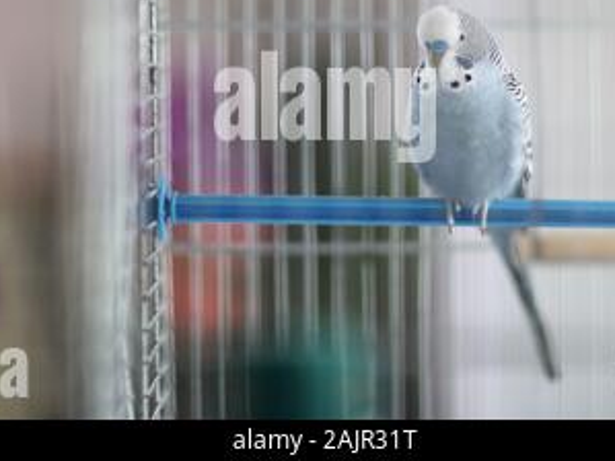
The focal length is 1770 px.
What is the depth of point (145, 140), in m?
0.769
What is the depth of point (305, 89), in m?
0.857
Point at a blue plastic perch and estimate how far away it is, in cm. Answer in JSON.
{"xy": [408, 213], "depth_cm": 76.9}
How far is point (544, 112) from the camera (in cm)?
93.0
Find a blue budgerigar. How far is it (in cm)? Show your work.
Pixel: (478, 138)
Edges: (445, 7), (552, 377)
Span in the image = √((552 - 445)² + (377 - 7)²) = 385 px
Physical span ≈ 17.3 cm
Depth = focal length · physical span / span in the image = 1770 · 17.3 / 385 = 79.5 cm
